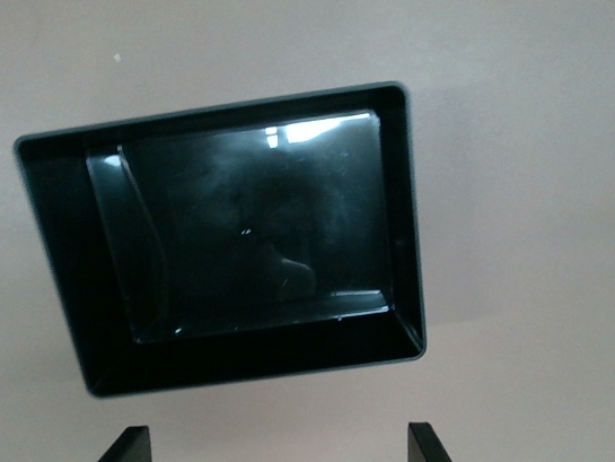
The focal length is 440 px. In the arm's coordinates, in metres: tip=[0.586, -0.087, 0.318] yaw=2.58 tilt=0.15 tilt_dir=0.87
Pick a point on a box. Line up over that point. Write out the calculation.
Box: pixel (260, 349)
Where the gripper would land: (301, 248)
Offset right in the picture ≈ -0.045 m
Offset up in the picture ≈ -0.099 m
Picture right, in the arm's axes = (cos(yaw), sin(yaw)) = (cos(2.58), sin(2.58)) = (-0.846, 0.533)
Picture up, in the arm's axes = (-sin(yaw), cos(yaw)) = (-0.533, -0.846)
Move = offset right · picture right + offset up · picture up = -0.045 · (-0.846, 0.533) + (-0.099) · (-0.533, -0.846) = (0.091, 0.060) m
Goal = tip + move = (0.586, -0.087) + (0.091, 0.060) = (0.677, -0.027) m
Distance to move = √(0.091² + 0.060²) = 0.109 m
Lined up already (within 0.02 m)? 0.109 ≥ 0.02, so no
